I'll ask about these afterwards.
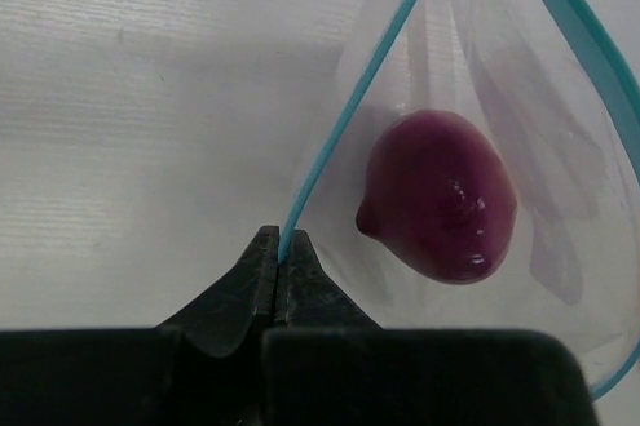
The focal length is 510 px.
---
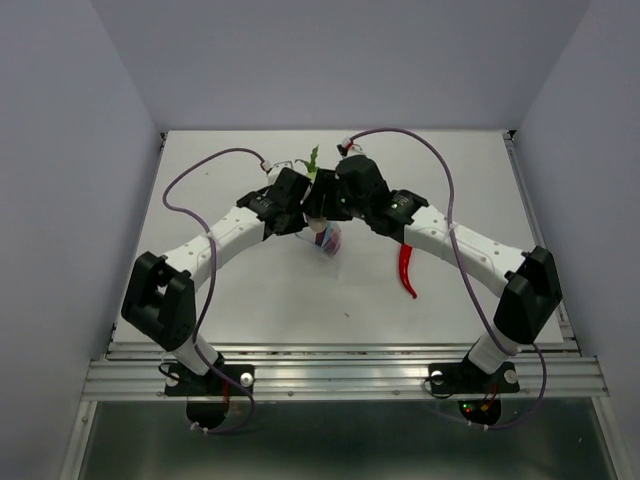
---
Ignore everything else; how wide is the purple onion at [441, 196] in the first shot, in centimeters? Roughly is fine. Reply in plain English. It measures about 7 cm.
